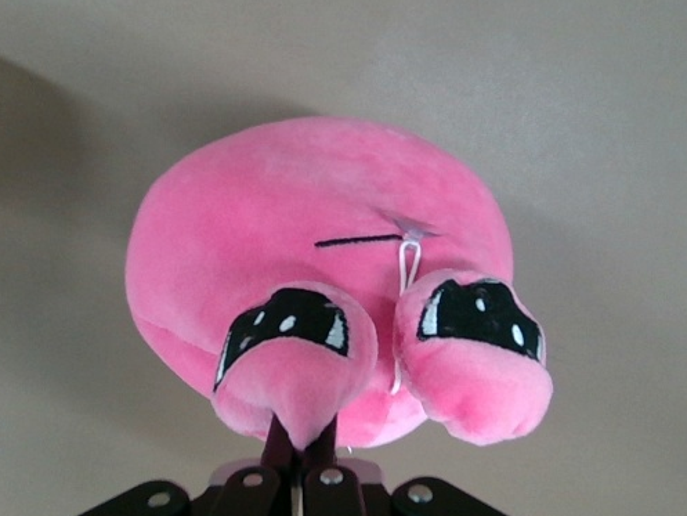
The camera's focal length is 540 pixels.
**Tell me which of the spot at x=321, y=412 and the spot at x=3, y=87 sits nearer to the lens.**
The spot at x=321, y=412

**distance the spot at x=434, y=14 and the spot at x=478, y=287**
11.1 in

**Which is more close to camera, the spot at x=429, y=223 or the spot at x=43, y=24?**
The spot at x=429, y=223

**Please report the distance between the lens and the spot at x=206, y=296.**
8.2 in

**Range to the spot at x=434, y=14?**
15.3 in

